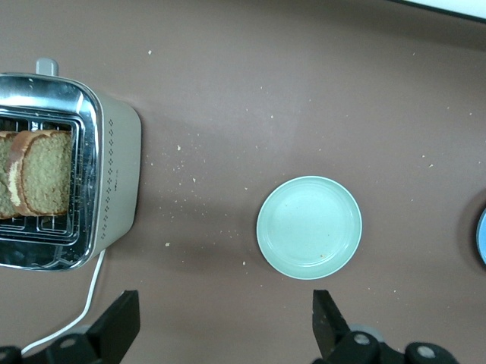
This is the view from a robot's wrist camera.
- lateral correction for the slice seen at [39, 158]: left
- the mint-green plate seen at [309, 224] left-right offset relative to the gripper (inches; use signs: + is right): +5
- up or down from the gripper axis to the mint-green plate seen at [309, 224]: down
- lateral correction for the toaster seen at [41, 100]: left
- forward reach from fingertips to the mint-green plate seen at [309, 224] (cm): 40
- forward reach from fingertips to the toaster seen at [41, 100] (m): 0.20
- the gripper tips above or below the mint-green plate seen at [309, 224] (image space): below
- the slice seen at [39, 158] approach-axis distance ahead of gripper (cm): 18
